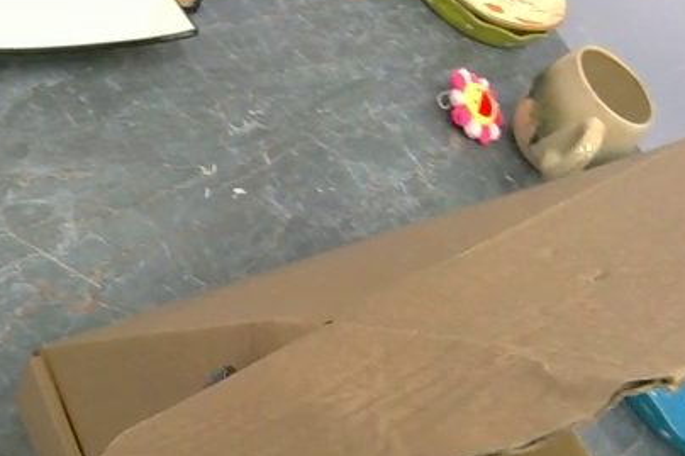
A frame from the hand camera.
> Starting at the middle of the photo, does the path to the flower-shaped toy head away from or towards the right border?
Towards
> After a quarter turn to the left, which edge would the flower-shaped toy be closer to, the bottom or top?
Top
